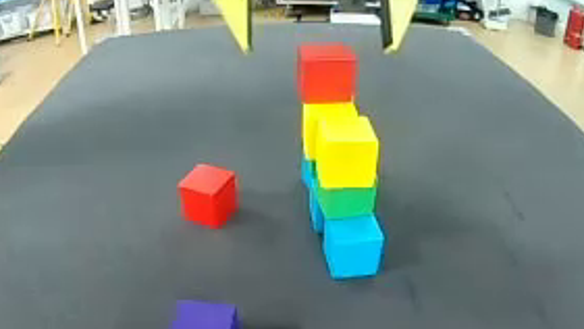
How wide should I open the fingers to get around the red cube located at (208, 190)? approx. 3.9 centimetres
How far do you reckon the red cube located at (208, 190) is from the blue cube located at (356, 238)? approx. 10.4 centimetres
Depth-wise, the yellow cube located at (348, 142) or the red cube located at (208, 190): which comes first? the yellow cube
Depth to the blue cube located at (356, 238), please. approx. 25.6 centimetres
